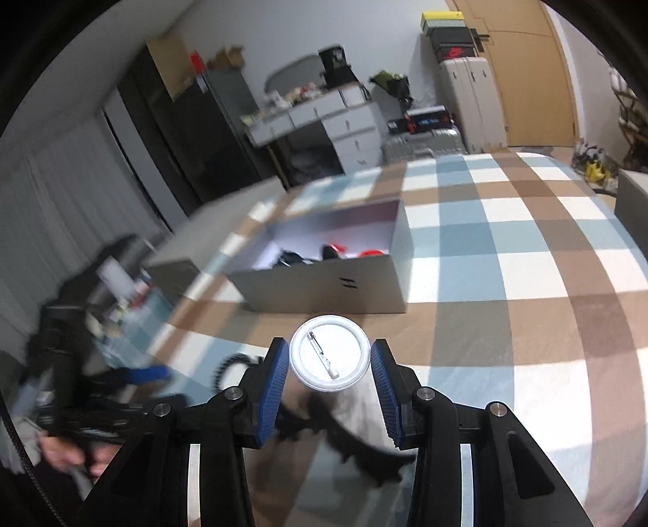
What's the distance to the point at (400, 264) from the camera position? No need to be exact.
Answer:
It's roughly 20 centimetres from the lens.
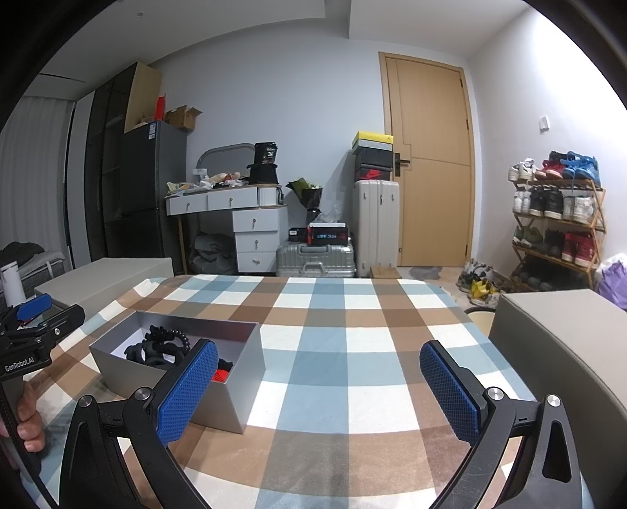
What's the distance to the point at (307, 154) from the camera position? No need to be exact.
Answer:
It's roughly 191 centimetres from the lens.
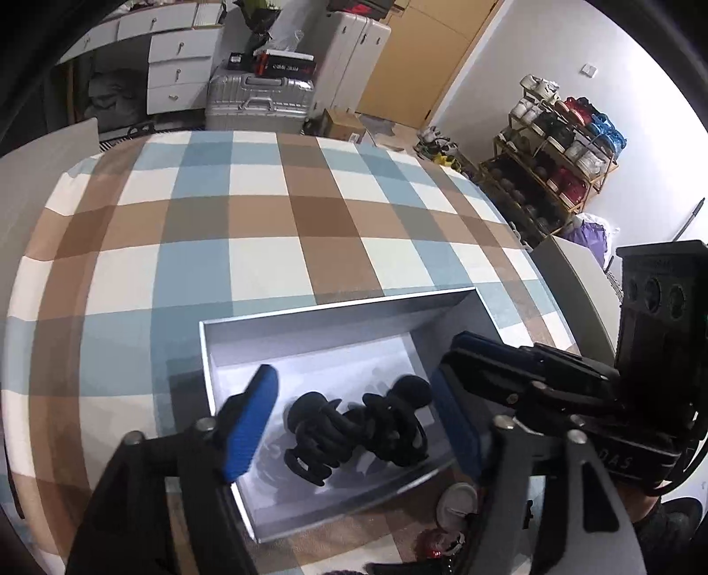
What's the distance to the point at (319, 457) from the camera position? No need to be exact.
Answer:
It's roughly 11 centimetres from the lens.
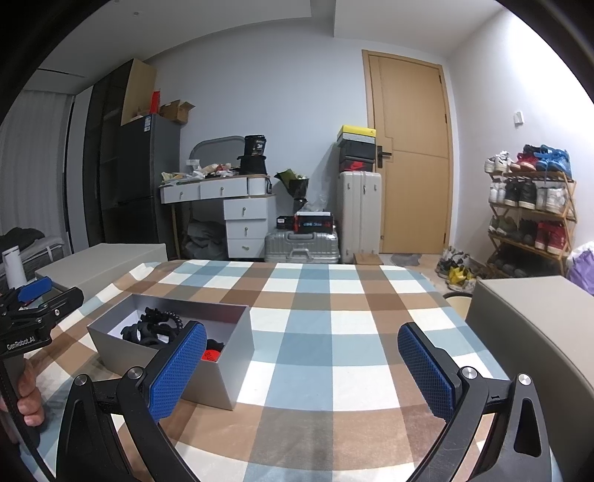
What's the distance to the point at (180, 219) from the camera position? No need to be exact.
Answer:
It's roughly 195 centimetres from the lens.
